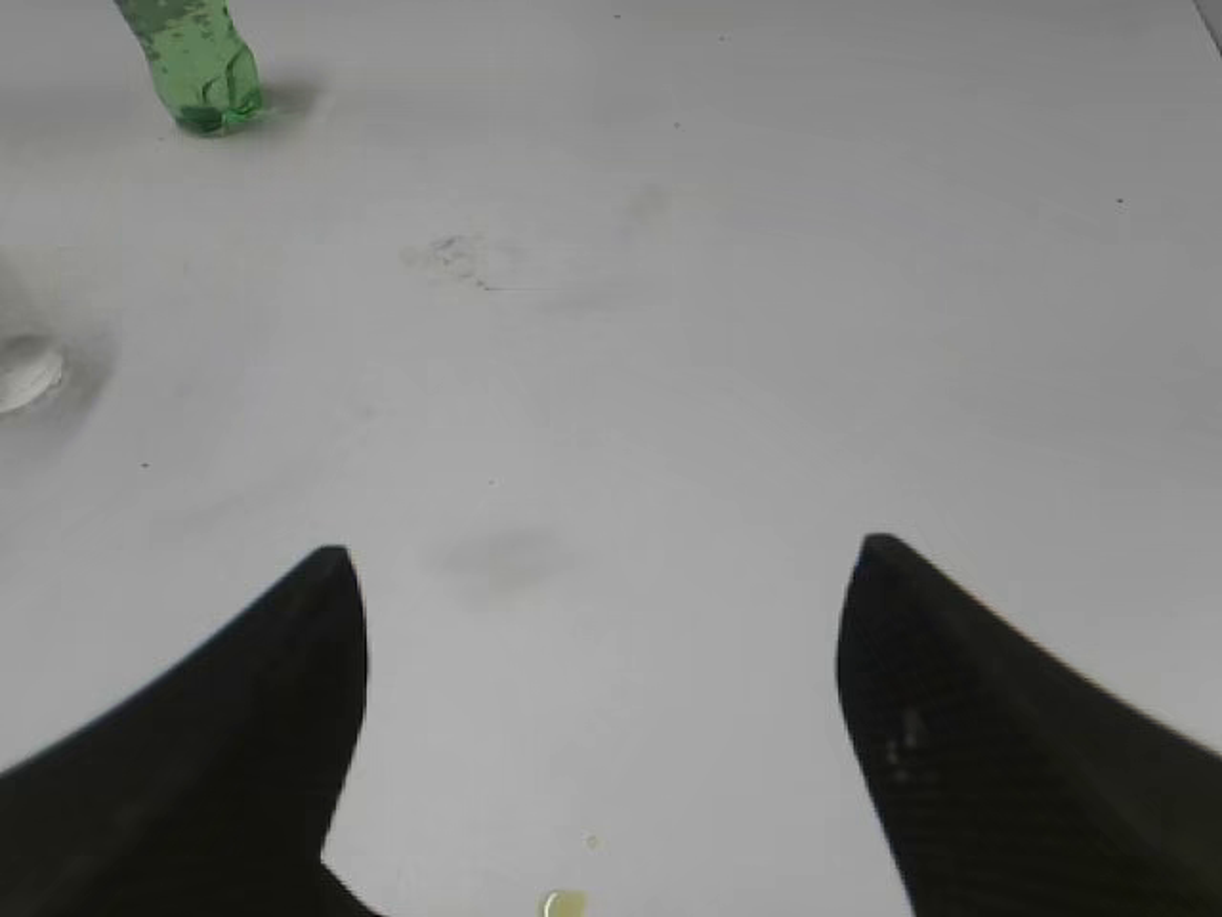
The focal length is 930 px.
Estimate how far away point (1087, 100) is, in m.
0.53
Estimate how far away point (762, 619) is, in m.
0.35
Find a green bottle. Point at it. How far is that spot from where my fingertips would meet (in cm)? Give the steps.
Where the fingertips would meet: pixel (606, 620), depth ~ 12.1 cm
Green bottle: pixel (201, 65), depth ~ 54.7 cm
Forward = object depth - fingertip depth = 54.7 - 12.1 = 42.6 cm
Right of the fingertips ~ -23.8 cm
Down from the fingertips ~ -23.3 cm
Distance = sqrt(forward**2 + right**2 + down**2) = sqrt(42.6**2 + (-23.8)**2 + (-23.3)**2) = 54.1 cm
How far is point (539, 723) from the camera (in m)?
0.33
